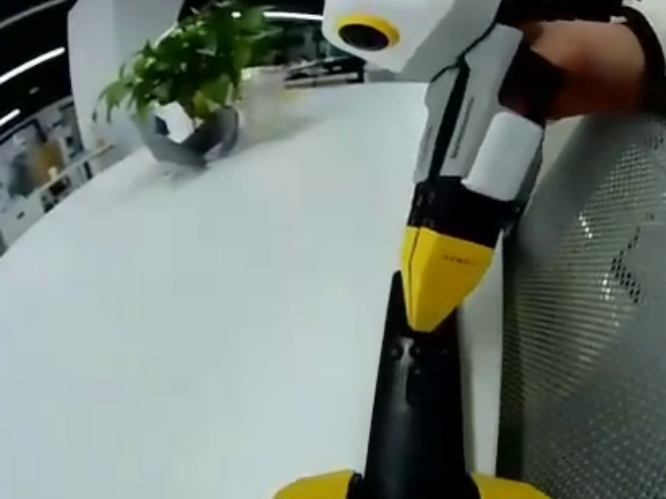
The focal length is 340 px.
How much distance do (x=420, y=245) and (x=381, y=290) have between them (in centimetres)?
8.5

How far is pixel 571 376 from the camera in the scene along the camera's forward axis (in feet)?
0.398

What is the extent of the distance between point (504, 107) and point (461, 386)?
0.116 m

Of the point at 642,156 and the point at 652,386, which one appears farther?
the point at 642,156

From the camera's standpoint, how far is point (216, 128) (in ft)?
1.891

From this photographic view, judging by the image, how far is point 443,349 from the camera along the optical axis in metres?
0.144

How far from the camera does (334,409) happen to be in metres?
0.146

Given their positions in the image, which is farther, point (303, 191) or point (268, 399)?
point (303, 191)

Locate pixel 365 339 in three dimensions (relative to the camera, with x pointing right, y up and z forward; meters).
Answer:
(0.017, -0.048, 0.179)

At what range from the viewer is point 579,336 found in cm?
12.8

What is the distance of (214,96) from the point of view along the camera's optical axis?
558 mm

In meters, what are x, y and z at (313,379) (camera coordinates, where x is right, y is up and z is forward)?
(-0.012, -0.064, 0.162)

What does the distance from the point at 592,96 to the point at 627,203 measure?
0.058m

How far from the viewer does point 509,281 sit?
20.8cm

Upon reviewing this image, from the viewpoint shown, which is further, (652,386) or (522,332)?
(522,332)

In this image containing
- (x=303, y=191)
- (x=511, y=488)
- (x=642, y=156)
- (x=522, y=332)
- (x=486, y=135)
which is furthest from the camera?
(x=303, y=191)

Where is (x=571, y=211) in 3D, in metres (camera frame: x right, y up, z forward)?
(0.140, 0.028, 0.170)

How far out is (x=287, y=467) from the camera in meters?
0.125

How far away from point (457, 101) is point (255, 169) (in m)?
0.374

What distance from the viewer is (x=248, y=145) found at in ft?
1.998

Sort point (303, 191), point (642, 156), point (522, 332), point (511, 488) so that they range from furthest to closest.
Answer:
point (303, 191) > point (522, 332) > point (642, 156) > point (511, 488)

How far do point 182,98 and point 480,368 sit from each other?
647mm

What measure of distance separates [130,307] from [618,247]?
0.335m
